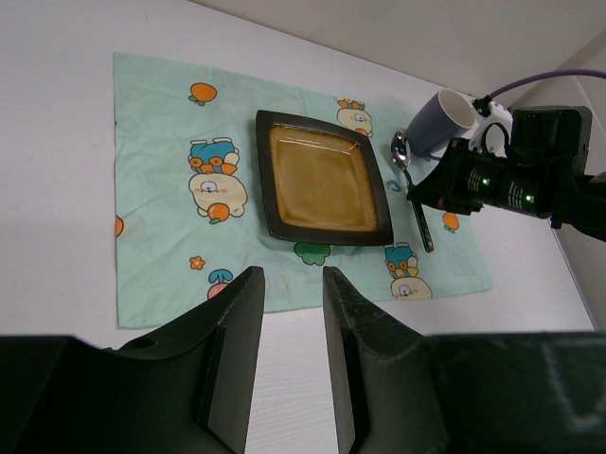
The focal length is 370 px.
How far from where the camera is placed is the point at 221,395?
3.19 inches

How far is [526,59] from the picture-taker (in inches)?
30.79

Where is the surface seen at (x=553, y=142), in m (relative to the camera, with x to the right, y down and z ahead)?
(0.256, -0.093, 0.379)

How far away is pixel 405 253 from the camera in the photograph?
21.81 inches

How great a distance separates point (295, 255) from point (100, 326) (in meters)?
0.225

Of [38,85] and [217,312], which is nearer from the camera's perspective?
[217,312]

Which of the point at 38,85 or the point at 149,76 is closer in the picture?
the point at 38,85

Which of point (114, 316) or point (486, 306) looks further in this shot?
point (486, 306)

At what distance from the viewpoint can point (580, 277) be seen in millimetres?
775

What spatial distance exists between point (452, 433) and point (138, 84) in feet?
1.738

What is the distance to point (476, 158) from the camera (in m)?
0.475

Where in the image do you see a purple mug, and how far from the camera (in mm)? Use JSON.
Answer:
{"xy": [441, 118], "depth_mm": 587}

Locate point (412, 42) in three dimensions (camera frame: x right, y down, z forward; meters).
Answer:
(0.204, -0.363, 0.701)

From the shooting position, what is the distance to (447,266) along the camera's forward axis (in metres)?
0.583

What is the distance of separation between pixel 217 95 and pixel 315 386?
1.315 feet

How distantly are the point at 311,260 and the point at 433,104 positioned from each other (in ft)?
1.107

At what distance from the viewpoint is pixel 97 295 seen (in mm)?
350

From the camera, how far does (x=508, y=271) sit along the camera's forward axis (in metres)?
0.651
